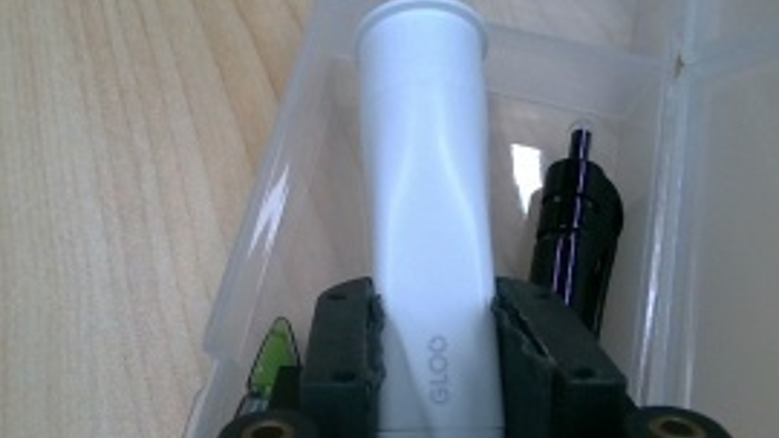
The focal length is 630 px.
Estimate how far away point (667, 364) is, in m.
0.122
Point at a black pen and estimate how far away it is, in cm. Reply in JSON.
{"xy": [575, 229], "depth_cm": 11.9}
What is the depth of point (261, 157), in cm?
13.3
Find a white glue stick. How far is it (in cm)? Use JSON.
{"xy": [428, 211], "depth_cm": 9.0}
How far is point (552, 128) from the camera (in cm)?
13.7
